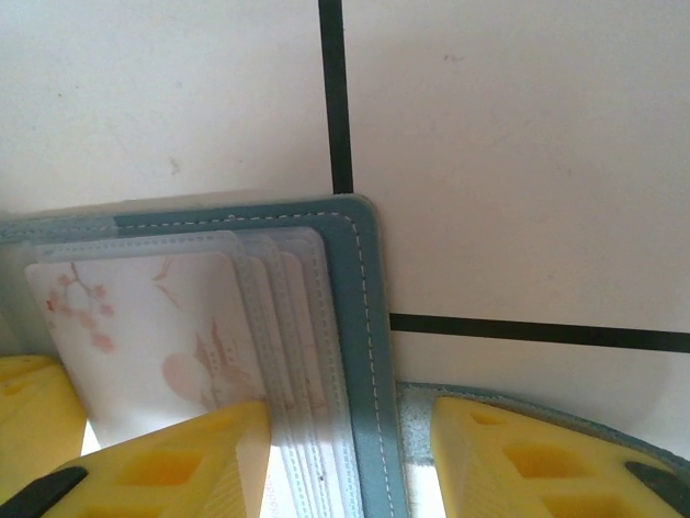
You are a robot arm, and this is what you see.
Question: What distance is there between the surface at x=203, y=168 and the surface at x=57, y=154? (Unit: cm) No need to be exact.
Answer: 4 centimetres

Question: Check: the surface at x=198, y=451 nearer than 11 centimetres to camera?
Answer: yes

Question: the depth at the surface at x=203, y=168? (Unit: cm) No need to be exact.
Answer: 9 centimetres

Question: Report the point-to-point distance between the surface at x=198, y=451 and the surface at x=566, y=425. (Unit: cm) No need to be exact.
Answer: 7 centimetres

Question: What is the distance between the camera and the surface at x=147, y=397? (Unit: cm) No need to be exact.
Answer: 10 centimetres

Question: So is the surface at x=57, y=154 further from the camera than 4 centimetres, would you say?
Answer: yes

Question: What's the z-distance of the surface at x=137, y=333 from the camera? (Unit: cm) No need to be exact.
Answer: 10 centimetres

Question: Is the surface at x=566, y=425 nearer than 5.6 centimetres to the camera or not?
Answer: no

